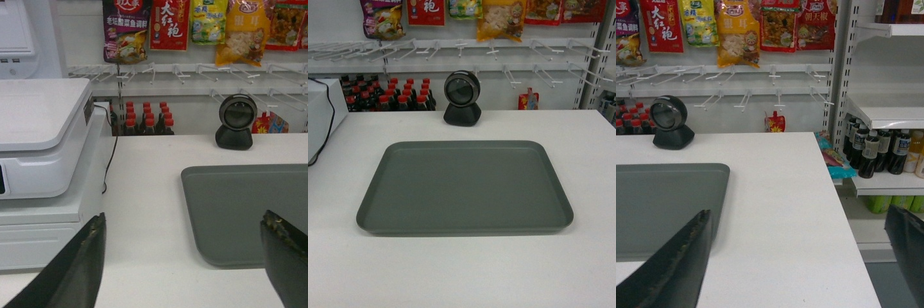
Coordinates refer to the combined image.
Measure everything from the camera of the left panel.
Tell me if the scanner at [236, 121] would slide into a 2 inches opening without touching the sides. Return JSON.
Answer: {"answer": false}
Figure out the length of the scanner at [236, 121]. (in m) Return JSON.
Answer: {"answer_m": 0.137}
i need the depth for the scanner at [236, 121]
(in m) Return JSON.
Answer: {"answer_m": 0.661}
